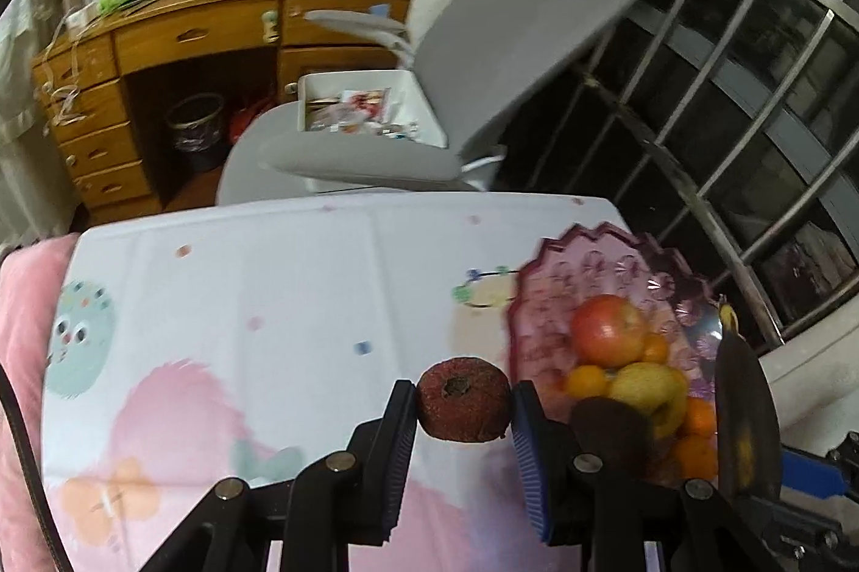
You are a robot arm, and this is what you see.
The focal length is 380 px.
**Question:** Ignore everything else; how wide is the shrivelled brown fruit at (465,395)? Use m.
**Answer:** 0.03

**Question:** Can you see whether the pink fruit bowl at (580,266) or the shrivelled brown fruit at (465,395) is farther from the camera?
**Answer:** pink fruit bowl

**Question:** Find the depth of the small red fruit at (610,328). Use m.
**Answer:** 0.28

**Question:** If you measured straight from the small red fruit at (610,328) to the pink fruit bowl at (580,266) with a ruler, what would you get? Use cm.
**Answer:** 7

